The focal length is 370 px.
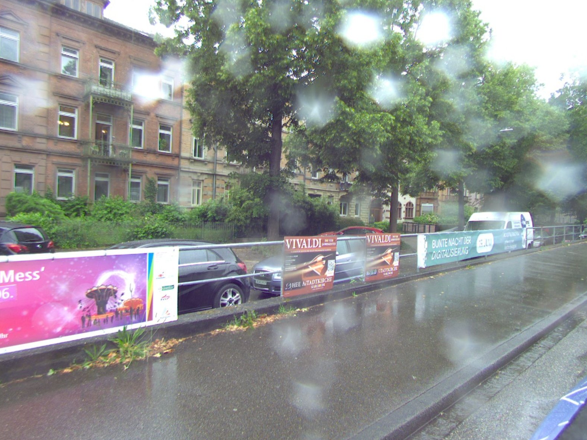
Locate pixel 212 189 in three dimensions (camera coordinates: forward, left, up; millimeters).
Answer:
(29113, 6425, 2356)

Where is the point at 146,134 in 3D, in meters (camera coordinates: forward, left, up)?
(25.14, 10.17, 5.67)

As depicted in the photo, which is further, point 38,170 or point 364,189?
point 364,189

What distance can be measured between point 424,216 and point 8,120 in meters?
45.4

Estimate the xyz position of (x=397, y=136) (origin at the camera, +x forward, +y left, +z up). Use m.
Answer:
(13.59, -3.74, 2.91)

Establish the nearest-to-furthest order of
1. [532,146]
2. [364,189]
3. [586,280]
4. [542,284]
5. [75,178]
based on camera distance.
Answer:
[542,284]
[586,280]
[75,178]
[364,189]
[532,146]

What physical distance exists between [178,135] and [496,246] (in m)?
22.2

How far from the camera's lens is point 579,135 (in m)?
38.4

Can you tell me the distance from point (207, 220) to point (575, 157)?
40.1 m

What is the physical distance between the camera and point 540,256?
12.0 metres

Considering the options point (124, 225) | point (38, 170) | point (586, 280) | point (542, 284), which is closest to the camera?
point (542, 284)

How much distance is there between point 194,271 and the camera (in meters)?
6.32

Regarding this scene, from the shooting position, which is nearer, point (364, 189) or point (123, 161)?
point (123, 161)

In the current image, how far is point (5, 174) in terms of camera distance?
19.6 metres

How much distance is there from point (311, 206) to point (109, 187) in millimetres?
13779

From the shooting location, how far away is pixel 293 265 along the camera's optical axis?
5.39 metres

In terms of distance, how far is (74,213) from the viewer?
19.4m

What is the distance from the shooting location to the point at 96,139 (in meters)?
21.5

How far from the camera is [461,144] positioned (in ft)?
70.5

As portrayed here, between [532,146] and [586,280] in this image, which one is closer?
[586,280]

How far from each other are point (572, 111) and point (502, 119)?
26.1 feet

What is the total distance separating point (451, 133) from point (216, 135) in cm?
1366

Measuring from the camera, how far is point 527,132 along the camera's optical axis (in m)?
28.1
